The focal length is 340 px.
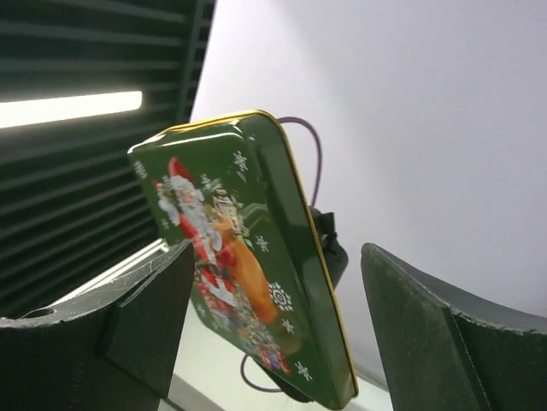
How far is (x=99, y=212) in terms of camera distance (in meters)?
2.224

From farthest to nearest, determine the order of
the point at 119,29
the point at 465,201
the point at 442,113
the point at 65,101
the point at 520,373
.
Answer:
the point at 119,29
the point at 65,101
the point at 465,201
the point at 442,113
the point at 520,373

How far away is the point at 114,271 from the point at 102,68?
149.0cm

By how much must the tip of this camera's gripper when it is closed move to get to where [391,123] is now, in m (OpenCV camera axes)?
(0.221, -0.189, 0.511)

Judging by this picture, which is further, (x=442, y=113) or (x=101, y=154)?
(x=101, y=154)

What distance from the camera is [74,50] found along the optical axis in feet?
5.659

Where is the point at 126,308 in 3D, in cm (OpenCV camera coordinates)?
(-3.8, 2.4, 8.3)

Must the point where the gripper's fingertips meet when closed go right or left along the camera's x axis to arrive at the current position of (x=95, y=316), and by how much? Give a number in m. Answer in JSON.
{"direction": "left", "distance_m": 0.038}

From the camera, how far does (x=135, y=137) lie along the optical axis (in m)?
2.301

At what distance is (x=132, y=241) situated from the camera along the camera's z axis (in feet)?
8.791

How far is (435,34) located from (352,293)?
0.569 meters

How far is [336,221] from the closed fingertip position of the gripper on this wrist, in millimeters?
651

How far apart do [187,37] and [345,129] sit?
2109 millimetres

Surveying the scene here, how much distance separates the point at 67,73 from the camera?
1.718 meters

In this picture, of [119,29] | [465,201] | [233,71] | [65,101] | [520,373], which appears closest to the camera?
[520,373]

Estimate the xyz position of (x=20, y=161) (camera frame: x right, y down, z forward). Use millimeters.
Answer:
(-1302, -246, 1661)

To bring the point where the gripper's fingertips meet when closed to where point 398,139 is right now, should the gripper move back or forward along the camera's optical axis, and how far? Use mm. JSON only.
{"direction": "forward", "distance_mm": 516}

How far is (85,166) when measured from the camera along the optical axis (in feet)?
6.610

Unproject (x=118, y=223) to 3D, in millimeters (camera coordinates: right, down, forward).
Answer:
(-1192, 91, 2463)

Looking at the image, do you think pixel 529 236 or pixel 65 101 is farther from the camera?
pixel 65 101

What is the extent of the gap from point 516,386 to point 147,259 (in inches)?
38.19

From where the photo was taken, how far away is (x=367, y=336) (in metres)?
0.844

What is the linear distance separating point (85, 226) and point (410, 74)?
2251 millimetres

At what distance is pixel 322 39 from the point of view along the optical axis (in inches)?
25.93

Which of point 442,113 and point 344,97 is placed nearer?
point 442,113

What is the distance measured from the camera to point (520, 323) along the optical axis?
6.7 centimetres

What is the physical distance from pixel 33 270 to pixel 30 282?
0.072 m
